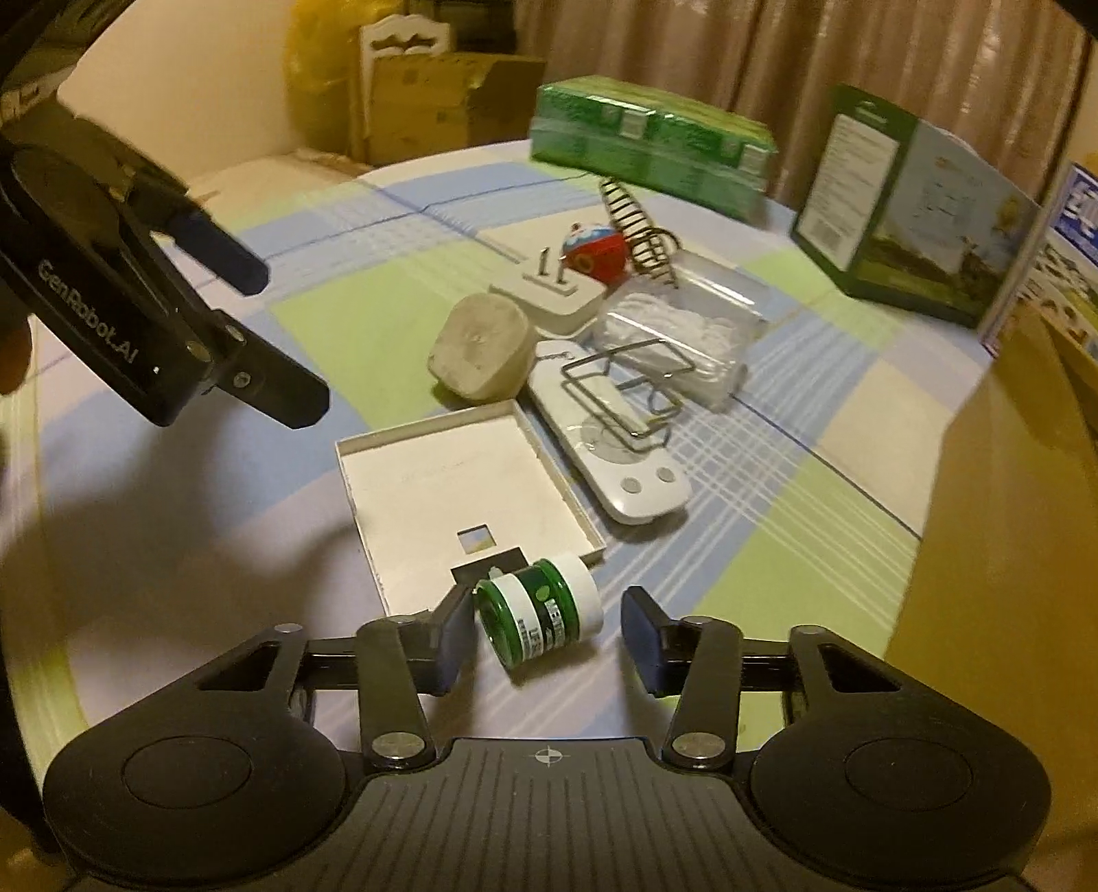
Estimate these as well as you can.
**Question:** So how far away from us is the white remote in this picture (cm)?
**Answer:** Roughly 21.1 centimetres.

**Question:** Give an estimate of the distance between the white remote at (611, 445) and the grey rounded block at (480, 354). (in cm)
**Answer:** Roughly 7.0 centimetres.

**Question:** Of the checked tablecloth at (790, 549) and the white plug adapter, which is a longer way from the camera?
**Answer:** The white plug adapter.

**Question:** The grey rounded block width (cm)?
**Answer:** Roughly 4.6 centimetres.

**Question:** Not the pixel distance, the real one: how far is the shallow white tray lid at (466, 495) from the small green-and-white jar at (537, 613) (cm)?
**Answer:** Roughly 7.2 centimetres.

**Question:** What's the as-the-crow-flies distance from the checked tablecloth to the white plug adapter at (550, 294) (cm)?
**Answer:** Roughly 18.0 centimetres.

